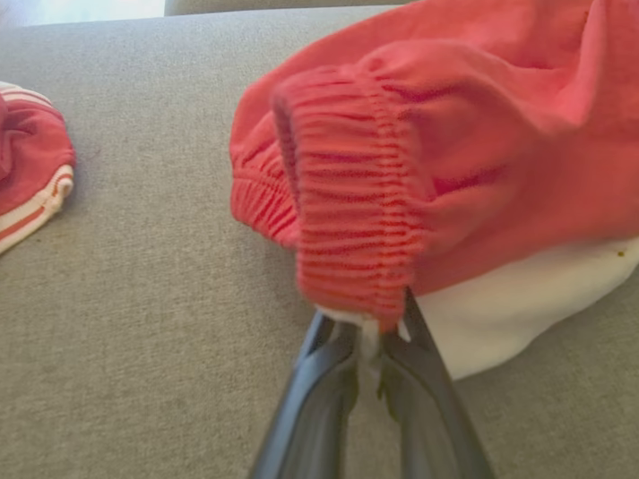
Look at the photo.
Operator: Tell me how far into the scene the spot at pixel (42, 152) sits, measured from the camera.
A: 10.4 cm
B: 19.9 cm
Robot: B
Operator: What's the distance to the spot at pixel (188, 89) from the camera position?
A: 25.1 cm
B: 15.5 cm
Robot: A
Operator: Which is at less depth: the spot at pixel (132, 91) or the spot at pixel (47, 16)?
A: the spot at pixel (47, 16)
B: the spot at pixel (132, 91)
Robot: B
